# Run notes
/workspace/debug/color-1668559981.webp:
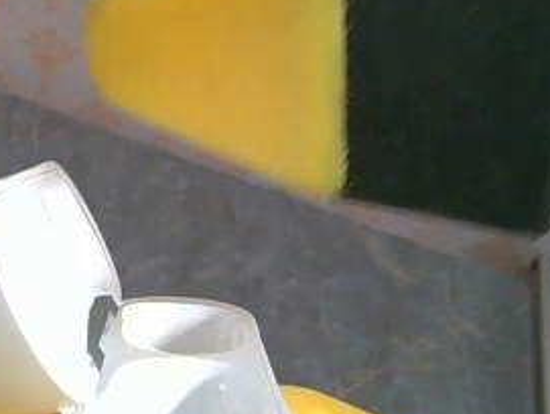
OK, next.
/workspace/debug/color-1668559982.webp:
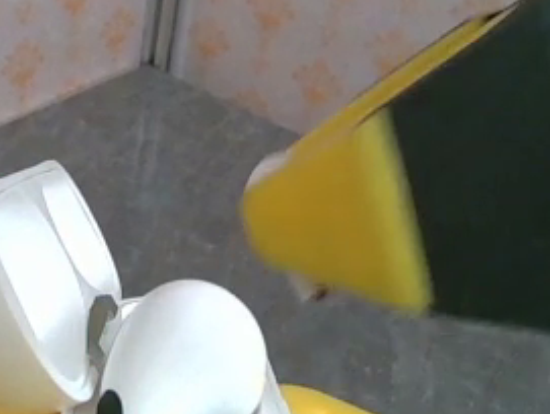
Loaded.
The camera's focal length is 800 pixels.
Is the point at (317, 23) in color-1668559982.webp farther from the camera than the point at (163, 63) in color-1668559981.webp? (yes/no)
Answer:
yes
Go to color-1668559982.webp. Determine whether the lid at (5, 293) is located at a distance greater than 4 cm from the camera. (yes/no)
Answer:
yes
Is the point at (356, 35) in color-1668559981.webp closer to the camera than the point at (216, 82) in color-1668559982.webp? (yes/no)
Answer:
yes
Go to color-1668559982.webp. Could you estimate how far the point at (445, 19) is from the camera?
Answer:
76.0 cm
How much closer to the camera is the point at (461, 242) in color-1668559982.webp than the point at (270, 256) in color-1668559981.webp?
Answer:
55.1 cm
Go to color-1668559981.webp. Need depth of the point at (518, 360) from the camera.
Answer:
66.6 cm
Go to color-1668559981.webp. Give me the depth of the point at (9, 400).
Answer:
6.7 cm
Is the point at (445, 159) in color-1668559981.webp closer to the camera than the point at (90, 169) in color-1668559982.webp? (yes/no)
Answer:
yes
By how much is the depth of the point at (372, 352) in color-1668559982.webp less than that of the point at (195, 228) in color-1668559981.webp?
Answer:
10.4 cm
